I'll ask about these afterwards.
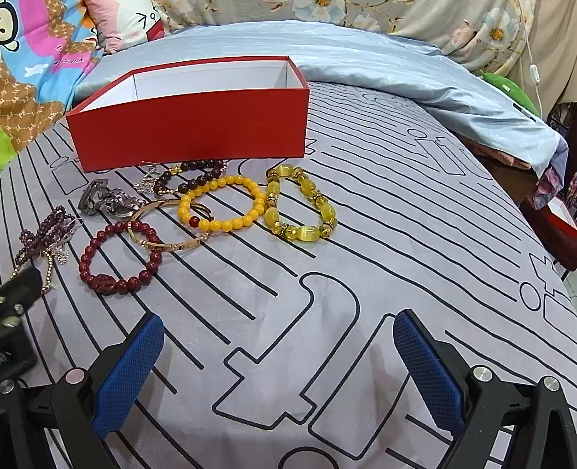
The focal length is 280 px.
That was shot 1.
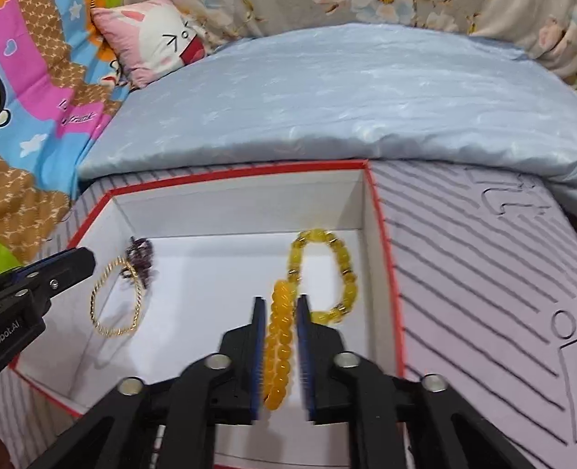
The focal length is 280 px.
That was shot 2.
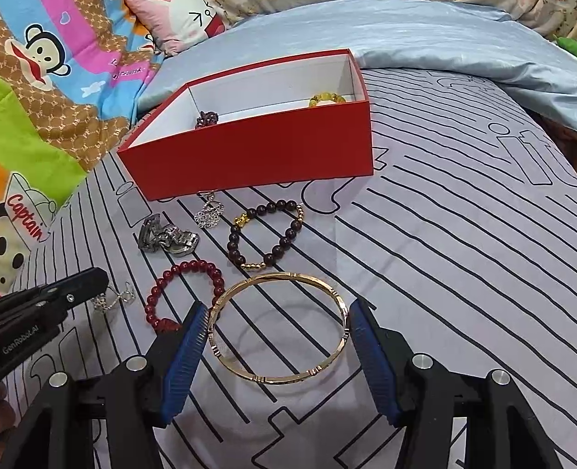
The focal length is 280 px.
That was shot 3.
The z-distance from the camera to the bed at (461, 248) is 160 millimeters.
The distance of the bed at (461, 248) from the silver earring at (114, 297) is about 262 millimeters.
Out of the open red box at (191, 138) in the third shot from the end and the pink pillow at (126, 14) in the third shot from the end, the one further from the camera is the pink pillow.
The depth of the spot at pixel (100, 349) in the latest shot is 168 millimeters.
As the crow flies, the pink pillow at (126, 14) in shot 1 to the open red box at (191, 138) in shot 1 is 974 millimeters.
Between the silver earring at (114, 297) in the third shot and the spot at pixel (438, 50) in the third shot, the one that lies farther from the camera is the spot at pixel (438, 50) in the third shot.
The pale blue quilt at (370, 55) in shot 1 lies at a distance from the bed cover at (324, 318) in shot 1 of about 739 millimeters.
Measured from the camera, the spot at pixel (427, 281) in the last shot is 155 millimeters away.
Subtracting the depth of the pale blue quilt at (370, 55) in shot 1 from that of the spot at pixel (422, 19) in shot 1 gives 234 millimeters.
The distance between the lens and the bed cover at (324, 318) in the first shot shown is 144 millimeters.
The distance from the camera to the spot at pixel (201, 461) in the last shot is 110 millimeters.
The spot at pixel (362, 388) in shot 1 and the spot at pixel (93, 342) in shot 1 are 141 millimeters apart.
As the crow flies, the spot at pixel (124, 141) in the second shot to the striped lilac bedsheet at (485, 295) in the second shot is 505 millimeters.
